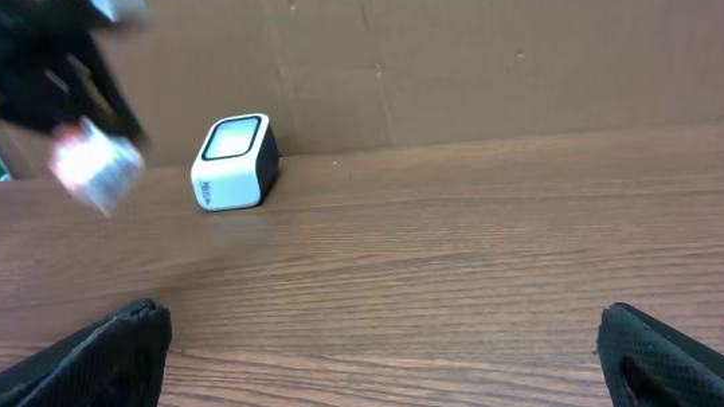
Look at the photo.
> how far ahead of the gripper tips is the packet near (94, 168) along its axis
Approx. 19.1 centimeters.
> Which way to the packet near (94, 168) from the tool tip, left or right?
Left.
